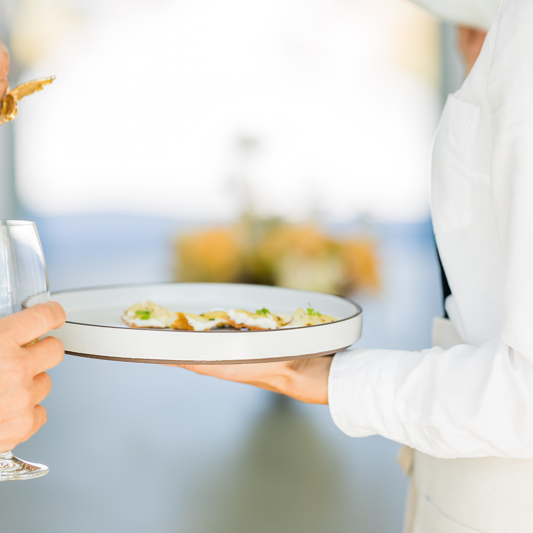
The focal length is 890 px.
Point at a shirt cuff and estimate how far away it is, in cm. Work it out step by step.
Location: (365, 393)
Edge pixels: (361, 349), (369, 434)
Size in the image = √((369 − 361)² + (434 − 349)²) = 85 px
Real size ≈ 7.3 cm
Distance from the camera = focal length × real size / size in the image = 890 × 7.3 / 85 = 76.4 cm
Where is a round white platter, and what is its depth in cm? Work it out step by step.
Location: (202, 346)
Edge pixels: (50, 332), (360, 326)
Size in the image = √((360 − 50)² + (332 − 326)²) = 310 px
Real size ≈ 24.7 cm
Distance from the camera = focal length × real size / size in the image = 890 × 24.7 / 310 = 70.9 cm
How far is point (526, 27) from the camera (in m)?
0.636
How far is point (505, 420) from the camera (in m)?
0.684
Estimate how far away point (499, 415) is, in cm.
68.4
